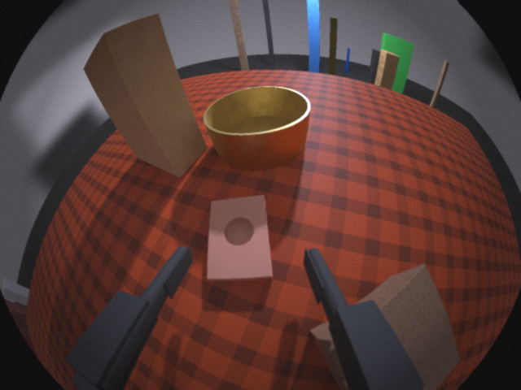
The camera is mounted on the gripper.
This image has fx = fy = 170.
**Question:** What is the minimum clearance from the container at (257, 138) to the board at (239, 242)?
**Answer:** 42 millimeters

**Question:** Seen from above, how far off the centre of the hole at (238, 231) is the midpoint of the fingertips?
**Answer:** 30 millimeters

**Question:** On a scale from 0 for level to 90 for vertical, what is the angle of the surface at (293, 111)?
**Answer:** 87 degrees

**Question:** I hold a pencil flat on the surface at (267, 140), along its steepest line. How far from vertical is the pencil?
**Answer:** 1 degree

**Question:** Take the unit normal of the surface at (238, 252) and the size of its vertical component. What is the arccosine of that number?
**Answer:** 0 degrees

